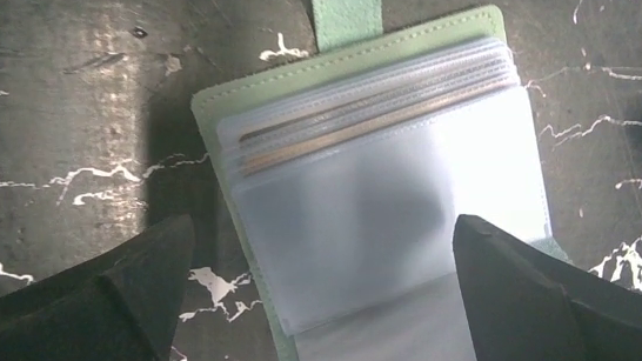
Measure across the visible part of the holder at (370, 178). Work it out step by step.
Real size ≈ 9.7 cm
Opposite edges: (236, 226), (534, 131)
Apparent size = √((534 − 236)² + (226 − 131)²) = 313 px
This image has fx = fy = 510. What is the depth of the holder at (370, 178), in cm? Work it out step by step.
Distance = focal length × real size / apparent size = 510 × 9.7 / 313 = 15.8 cm
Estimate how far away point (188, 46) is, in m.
0.156
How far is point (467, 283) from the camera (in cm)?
13.5
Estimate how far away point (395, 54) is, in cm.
16.3
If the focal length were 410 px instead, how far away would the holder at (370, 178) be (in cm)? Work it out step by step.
Distance = focal length × real size / apparent size = 410 × 9.7 / 313 = 12.7 cm
